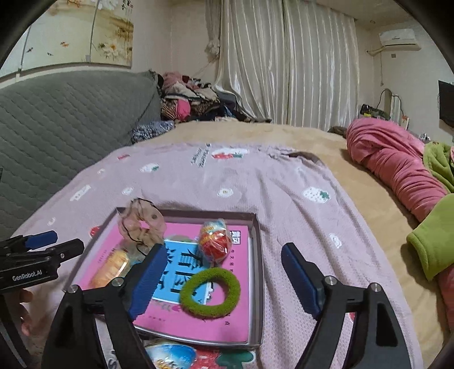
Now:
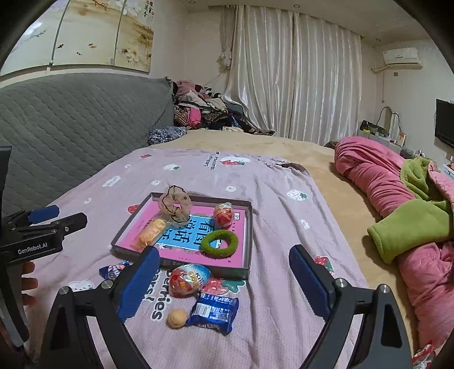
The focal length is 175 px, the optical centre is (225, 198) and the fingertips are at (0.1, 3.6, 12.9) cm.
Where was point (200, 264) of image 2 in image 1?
[177, 343]
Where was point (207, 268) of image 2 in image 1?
[190, 347]
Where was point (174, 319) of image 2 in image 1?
out of view
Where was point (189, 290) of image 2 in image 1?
out of view
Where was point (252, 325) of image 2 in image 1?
out of view
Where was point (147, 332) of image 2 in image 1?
out of view
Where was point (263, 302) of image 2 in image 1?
out of view
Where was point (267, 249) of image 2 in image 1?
[287, 293]
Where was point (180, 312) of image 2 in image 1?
out of view
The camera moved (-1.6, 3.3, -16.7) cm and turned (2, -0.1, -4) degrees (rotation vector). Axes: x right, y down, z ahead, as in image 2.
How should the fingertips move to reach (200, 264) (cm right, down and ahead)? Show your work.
In image 1: (177, 343)
Lens distortion: too large to triangulate
Depth ≈ 29.4 cm
Right of the camera ≈ -4.5 cm
Down from the camera ≈ 11.9 cm
From the fingertips = (right, down, depth) - fingertips = (-4.5, 11.9, 29.4) - (0.1, 3.6, 12.9) = (-4.6, 8.3, 16.5) cm
Between the fingers? no
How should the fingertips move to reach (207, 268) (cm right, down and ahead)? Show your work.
In image 1: (190, 347)
Lens distortion: too large to triangulate
Depth ≈ 29.6 cm
Right of the camera ≈ -3.2 cm
Down from the camera ≈ 12.7 cm
From the fingertips = (right, down, depth) - fingertips = (-3.2, 12.7, 29.6) - (0.1, 3.6, 12.9) = (-3.3, 9.1, 16.7) cm
Between the fingers? no
